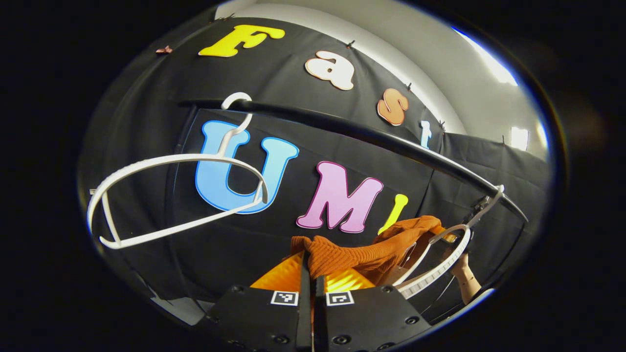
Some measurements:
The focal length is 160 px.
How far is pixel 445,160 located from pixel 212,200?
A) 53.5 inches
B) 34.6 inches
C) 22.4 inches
C)
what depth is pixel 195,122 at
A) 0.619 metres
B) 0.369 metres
B)
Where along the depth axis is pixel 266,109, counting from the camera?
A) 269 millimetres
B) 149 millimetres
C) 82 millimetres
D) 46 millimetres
B)
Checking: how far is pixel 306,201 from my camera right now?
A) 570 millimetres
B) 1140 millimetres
A)
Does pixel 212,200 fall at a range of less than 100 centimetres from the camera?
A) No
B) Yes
B)
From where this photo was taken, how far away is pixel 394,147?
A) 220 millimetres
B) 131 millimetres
B)
